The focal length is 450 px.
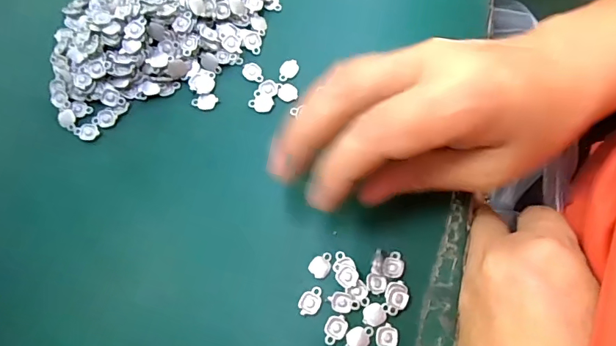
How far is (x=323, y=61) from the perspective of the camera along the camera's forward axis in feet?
0.848

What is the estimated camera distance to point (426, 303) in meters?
0.216

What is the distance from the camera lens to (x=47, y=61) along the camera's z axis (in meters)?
0.264

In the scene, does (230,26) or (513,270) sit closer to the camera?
(513,270)

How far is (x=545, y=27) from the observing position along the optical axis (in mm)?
216

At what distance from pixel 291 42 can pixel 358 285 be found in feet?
0.465

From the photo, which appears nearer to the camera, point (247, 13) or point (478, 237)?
point (478, 237)

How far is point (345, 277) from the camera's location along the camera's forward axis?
0.217 m

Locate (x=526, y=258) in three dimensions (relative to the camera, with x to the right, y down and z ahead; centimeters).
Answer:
(9.1, 3.6, 19.0)

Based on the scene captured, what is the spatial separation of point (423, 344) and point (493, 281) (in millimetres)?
46

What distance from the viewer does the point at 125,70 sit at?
24.9 cm

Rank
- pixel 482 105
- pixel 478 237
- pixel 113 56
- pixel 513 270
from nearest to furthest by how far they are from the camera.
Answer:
1. pixel 482 105
2. pixel 513 270
3. pixel 478 237
4. pixel 113 56

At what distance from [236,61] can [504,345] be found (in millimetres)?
195

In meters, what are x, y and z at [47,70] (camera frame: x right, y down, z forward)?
(-0.150, -0.060, 0.262)

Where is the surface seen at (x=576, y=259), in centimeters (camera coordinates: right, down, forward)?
(11.2, 3.6, 18.9)

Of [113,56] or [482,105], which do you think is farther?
[113,56]

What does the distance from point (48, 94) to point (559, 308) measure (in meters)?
0.274

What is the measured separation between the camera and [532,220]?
213mm

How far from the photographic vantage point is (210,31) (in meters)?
0.257

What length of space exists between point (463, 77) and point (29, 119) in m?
0.228

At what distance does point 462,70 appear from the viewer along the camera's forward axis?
17.2 cm

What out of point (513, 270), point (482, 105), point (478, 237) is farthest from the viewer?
point (478, 237)

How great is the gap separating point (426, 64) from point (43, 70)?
0.712 ft
